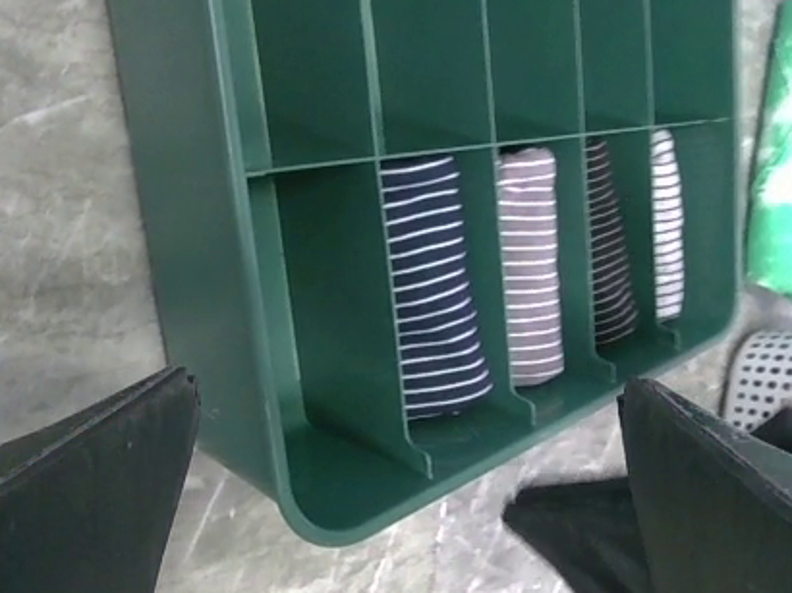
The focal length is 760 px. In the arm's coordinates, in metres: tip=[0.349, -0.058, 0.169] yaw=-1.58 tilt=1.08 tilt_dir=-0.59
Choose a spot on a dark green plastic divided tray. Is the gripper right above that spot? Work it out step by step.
Dark green plastic divided tray: at (339, 4)
Spot straight below the gripper: (98, 332)
Offset right in the picture ≈ 0.056 m
Offset up in the picture ≈ 0.111 m
Picture right, in the arm's axes = (cos(yaw), sin(yaw)) = (cos(-1.58), sin(-1.58)) = (-0.009, -1.000)
Picture up, in the arm's axes = (-sin(yaw), cos(yaw)) = (1.000, -0.009)
Move = offset right × picture right + offset up × picture up = 0.056 × (-0.009, -1.000) + 0.111 × (1.000, -0.009) = (0.110, -0.057) m
Goal = tip + move = (0.349, -0.058) + (0.110, -0.057) = (0.459, -0.115) m
Length of the move = √(0.110² + (-0.057)²) = 0.124 m
Lined up (within 0.02 m)? 0.124 ≥ 0.02, so no
